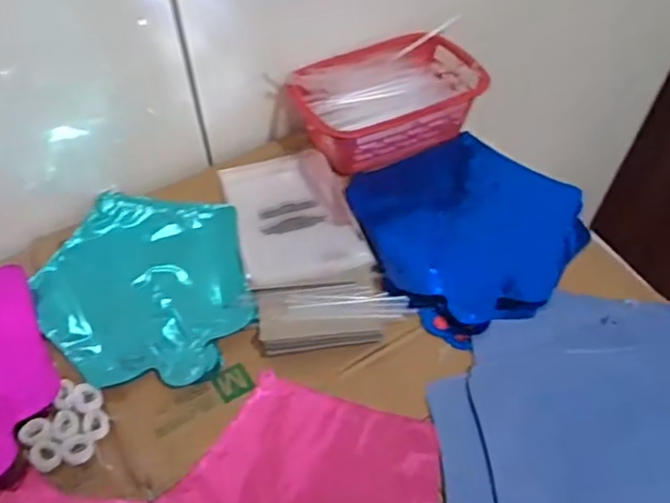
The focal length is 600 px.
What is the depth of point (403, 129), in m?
0.685
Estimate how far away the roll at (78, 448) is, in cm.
50.7
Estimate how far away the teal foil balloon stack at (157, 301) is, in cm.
61.0
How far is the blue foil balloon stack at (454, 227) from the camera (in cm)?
63.6
